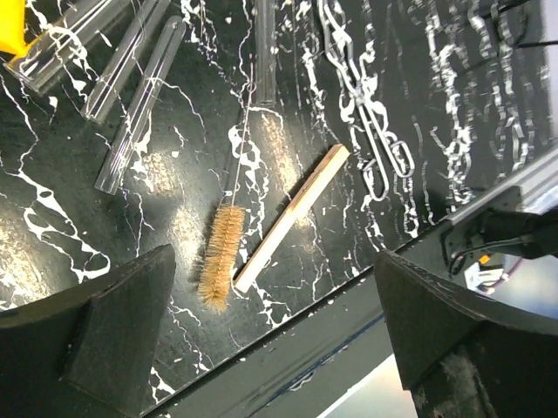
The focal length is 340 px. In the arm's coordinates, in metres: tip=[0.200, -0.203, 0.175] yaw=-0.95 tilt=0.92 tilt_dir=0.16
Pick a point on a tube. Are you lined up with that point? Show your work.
Tube: at (109, 180)
Going straight down, the gripper lands at: (180, 222)
Error right in the image ≈ -0.054 m
Error up in the image ≈ 0.034 m
Image right, in the arm's axes = (cos(yaw), sin(yaw)) = (cos(-0.95), sin(-0.95)) = (0.582, -0.813)
Image up, in the arm's axes = (-sin(yaw), cos(yaw)) = (0.813, 0.582)
Move = error right · image right + error up · image up = -0.054 · (0.582, -0.813) + 0.034 · (0.813, 0.582) = (-0.004, 0.064) m
Target = tip + move = (0.200, -0.203) + (-0.004, 0.064) = (0.196, -0.139) m
Length of the move = √((-0.004)² + 0.064²) = 0.064 m
Lined up (within 0.02 m)? 0.064 ≥ 0.02, so no
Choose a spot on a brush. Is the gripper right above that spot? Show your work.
Brush: at (225, 237)
Going straight down, the gripper lands at: (180, 222)
Error right in the image ≈ 0.035 m
Error up in the image ≈ -0.014 m
Image right, in the arm's axes = (cos(yaw), sin(yaw)) = (cos(-0.95), sin(-0.95)) = (0.582, -0.813)
Image up, in the arm's axes = (-sin(yaw), cos(yaw)) = (0.813, 0.582)
Move = error right · image right + error up · image up = 0.035 · (0.582, -0.813) + (-0.014) · (0.813, 0.582) = (0.009, -0.037) m
Target = tip + move = (0.200, -0.203) + (0.009, -0.037) = (0.209, -0.240) m
Length of the move = √(0.009² + (-0.037)²) = 0.038 m
Lined up (within 0.02 m)? 0.038 ≥ 0.02, so no
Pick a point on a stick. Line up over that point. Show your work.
Stick: at (334, 160)
Going straight down, the gripper lands at: (180, 222)
Error right in the image ≈ 0.149 m
Error up in the image ≈ 0.057 m
Image right, in the arm's axes = (cos(yaw), sin(yaw)) = (cos(-0.95), sin(-0.95)) = (0.582, -0.813)
Image up, in the arm's axes = (-sin(yaw), cos(yaw)) = (0.813, 0.582)
Move = error right · image right + error up · image up = 0.149 · (0.582, -0.813) + 0.057 · (0.813, 0.582) = (0.133, -0.088) m
Target = tip + move = (0.200, -0.203) + (0.133, -0.088) = (0.333, -0.291) m
Length of the move = √(0.133² + (-0.088)²) = 0.159 m
Lined up before the move (within 0.02 m)? 0.159 ≥ 0.02, so no
